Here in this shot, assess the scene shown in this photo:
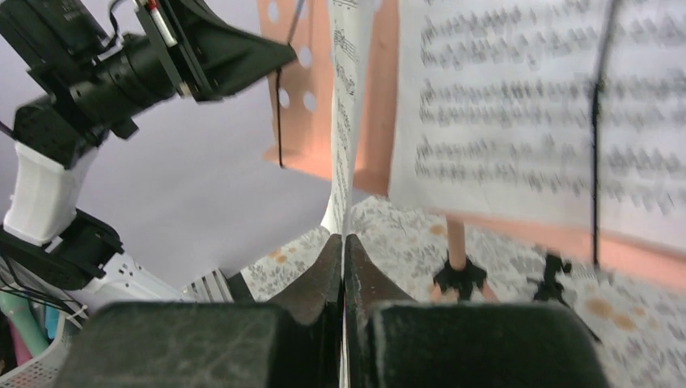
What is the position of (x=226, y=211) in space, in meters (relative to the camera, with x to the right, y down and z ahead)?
(-0.301, 0.033, 0.875)

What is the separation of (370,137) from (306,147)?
10.1 centimetres

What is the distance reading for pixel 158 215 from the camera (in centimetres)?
79.1

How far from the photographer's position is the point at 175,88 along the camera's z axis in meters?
0.328

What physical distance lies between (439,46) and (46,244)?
0.554m

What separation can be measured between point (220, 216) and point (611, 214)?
0.818m

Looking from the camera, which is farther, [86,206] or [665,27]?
[86,206]

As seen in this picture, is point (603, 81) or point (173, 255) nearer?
point (603, 81)

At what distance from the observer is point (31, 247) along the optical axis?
0.464m

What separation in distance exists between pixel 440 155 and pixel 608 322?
22.81 inches

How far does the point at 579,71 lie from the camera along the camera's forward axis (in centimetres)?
19.3

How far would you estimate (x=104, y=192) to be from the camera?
711 mm

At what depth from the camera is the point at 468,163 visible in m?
0.247

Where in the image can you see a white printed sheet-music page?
(344, 97)

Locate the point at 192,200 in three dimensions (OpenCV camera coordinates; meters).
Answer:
(-0.361, 0.007, 0.817)

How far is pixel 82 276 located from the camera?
491 mm

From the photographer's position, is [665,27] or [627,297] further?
[627,297]

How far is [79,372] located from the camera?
0.030 meters
